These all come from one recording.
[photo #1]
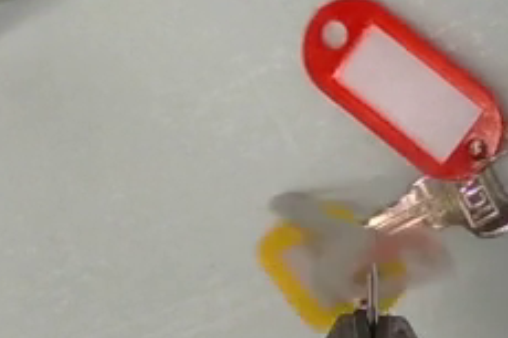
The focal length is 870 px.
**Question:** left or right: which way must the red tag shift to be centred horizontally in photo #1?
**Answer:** left

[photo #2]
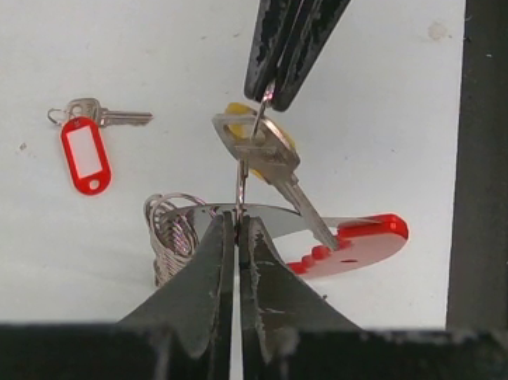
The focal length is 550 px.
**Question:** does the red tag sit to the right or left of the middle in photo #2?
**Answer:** left

